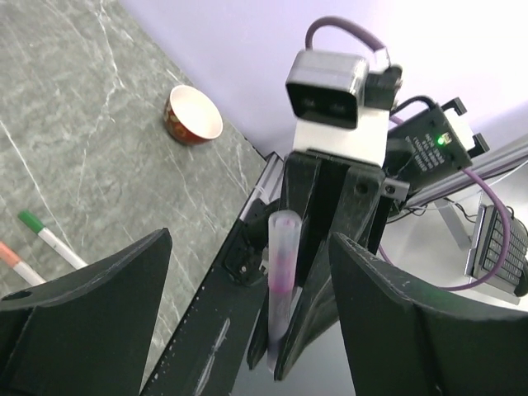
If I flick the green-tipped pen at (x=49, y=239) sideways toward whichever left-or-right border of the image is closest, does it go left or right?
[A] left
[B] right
[A]
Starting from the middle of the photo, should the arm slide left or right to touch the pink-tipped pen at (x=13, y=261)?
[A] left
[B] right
[A]
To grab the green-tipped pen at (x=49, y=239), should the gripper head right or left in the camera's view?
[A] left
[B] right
[A]
